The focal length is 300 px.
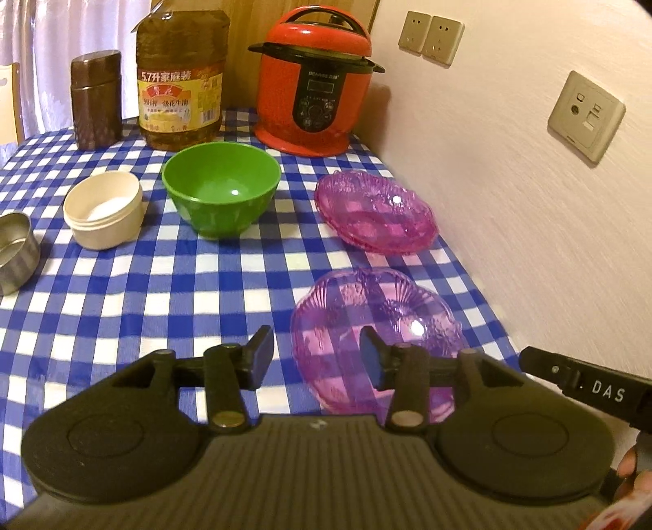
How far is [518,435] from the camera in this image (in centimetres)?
4.6

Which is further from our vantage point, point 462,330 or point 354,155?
point 354,155

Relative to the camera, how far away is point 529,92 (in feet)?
0.905

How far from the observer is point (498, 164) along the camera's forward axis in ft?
1.158

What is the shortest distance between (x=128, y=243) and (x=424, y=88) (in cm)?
53.5

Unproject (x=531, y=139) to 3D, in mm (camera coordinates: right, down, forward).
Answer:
(272, -150, 293)

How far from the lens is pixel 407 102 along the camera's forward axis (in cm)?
51.5

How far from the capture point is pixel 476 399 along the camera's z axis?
0.062 meters

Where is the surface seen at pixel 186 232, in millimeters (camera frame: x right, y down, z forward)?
(-169, -32, 365)

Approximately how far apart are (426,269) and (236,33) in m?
0.606

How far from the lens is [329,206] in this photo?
0.419 m

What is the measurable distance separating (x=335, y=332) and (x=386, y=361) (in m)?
0.214

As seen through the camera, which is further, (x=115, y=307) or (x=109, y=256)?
(x=109, y=256)

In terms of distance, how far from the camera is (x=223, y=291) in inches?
12.43

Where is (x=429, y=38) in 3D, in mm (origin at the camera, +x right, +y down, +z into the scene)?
(200, -389, 411)

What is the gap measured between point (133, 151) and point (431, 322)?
1.892ft

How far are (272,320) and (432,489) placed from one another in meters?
0.275

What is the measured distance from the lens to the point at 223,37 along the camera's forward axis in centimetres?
40.6

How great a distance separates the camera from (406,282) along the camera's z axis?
350mm

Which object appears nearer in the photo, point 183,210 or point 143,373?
point 143,373

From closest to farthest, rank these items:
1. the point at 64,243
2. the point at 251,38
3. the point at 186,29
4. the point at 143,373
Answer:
the point at 143,373 < the point at 64,243 < the point at 186,29 < the point at 251,38

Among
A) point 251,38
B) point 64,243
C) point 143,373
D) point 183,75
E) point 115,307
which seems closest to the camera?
point 143,373

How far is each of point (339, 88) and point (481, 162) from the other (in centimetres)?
26.0
